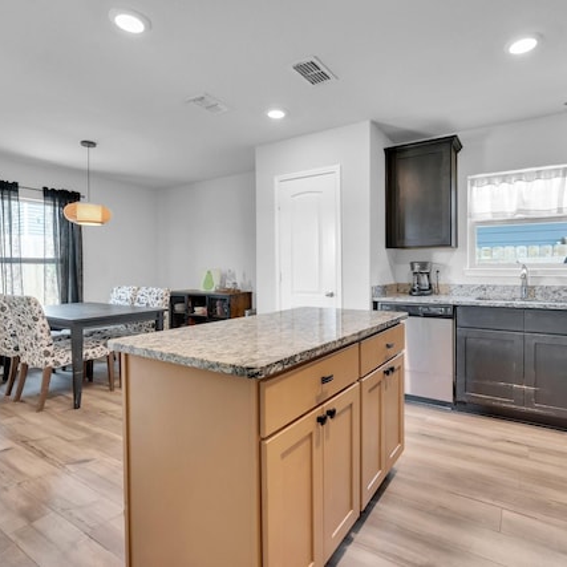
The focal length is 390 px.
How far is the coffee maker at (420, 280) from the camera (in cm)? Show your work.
Edges: (421, 261), (421, 295)
Physical size: about 33.6 cm
Apparent size = 295 - 261 = 34 px
Depth = focal length * physical size / apparent size = 390 * 33.6 / 34 = 385.4 cm
